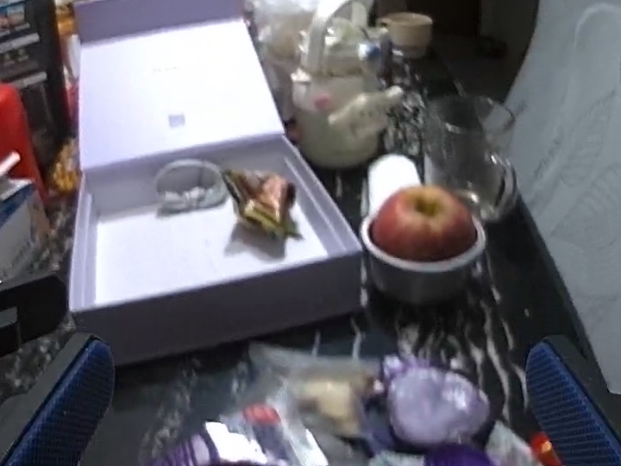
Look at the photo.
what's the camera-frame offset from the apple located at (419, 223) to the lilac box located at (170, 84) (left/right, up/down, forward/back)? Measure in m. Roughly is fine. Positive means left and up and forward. +0.25, +0.15, +0.22
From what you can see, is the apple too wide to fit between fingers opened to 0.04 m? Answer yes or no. Yes.
